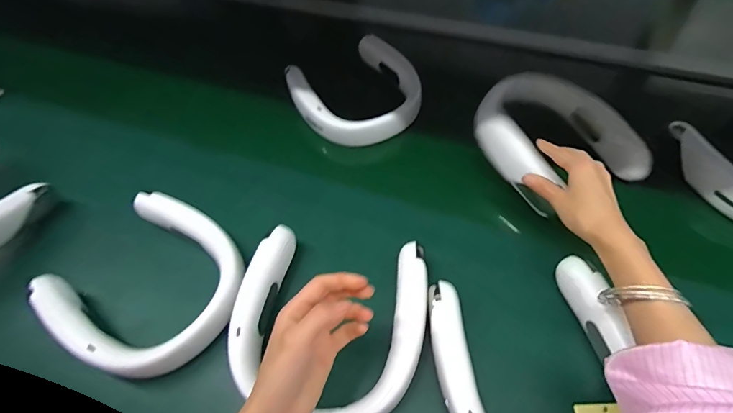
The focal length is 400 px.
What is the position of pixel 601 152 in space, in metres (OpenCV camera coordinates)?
(0.326, -0.075, 0.547)

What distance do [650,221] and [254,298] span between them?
0.609 metres

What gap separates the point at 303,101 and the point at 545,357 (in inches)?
18.46

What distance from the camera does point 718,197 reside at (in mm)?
485

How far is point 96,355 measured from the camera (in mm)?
405

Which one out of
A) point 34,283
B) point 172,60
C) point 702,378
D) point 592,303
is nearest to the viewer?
point 702,378

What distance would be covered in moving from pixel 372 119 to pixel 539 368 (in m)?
0.388

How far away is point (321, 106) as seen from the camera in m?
0.602

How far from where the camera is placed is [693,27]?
59.01 inches

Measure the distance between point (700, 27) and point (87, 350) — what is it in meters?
2.038

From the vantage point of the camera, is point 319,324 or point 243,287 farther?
point 243,287

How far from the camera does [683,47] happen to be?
1.547m

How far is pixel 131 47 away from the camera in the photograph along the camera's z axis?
1384 millimetres

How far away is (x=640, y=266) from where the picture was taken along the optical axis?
33.3 centimetres

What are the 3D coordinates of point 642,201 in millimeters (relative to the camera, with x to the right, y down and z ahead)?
(441, -8, 627)

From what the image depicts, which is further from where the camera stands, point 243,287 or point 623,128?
point 623,128

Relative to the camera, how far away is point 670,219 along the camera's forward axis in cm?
60.1

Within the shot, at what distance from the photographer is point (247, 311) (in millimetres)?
416

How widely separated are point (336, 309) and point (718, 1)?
1.854m

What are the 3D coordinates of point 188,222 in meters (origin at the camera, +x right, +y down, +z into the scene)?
(-0.209, 0.019, 0.484)

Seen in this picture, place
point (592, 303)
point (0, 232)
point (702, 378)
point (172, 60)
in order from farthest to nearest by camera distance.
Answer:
point (172, 60) > point (0, 232) > point (592, 303) > point (702, 378)

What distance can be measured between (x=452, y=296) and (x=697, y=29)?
1.765 m
